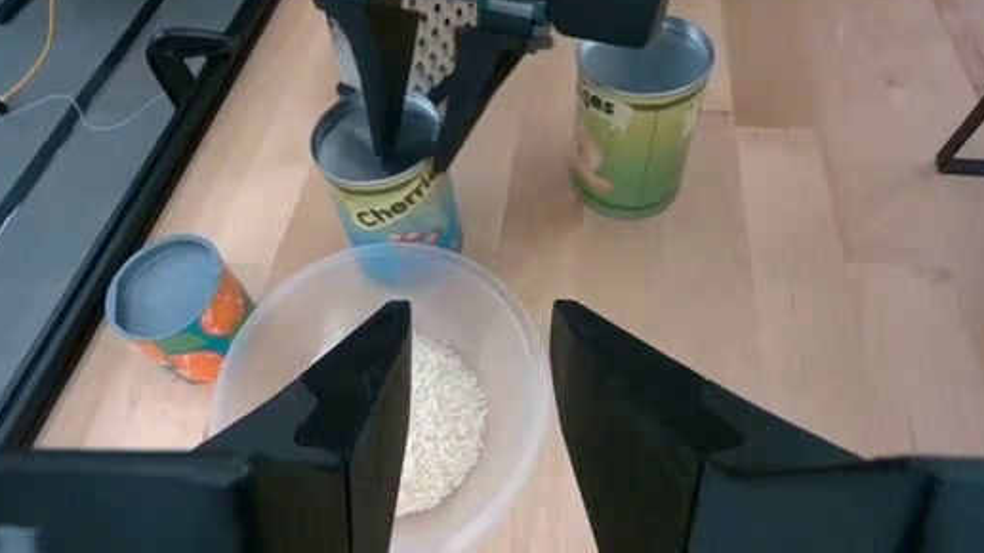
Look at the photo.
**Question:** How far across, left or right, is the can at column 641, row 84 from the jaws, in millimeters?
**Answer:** 100 mm right.

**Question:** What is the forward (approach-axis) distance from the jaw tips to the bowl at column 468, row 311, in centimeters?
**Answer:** About 18.7 cm, forward only.

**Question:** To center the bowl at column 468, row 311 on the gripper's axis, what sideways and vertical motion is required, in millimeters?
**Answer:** Move the gripper 13 mm right and 100 mm down.

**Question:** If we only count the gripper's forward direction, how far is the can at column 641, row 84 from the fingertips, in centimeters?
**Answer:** Around 21.8 cm to go.

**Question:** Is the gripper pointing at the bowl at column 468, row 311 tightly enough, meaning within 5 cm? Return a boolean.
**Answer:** false

